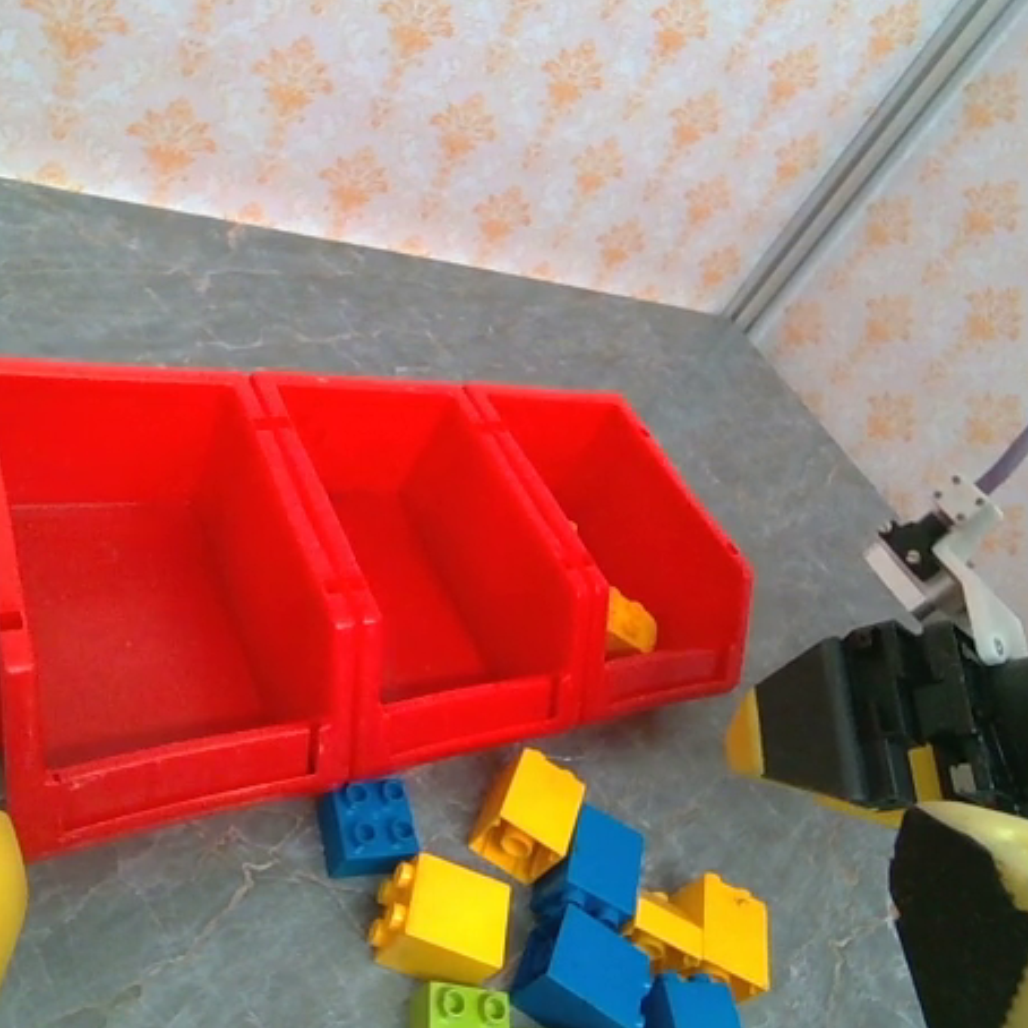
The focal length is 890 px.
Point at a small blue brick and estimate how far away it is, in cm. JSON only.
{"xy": [367, 825], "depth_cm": 34.2}
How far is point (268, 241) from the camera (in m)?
0.64
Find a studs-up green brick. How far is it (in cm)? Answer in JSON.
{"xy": [458, 1024], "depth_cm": 30.7}
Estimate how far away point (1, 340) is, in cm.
46.1
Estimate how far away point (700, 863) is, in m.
0.43
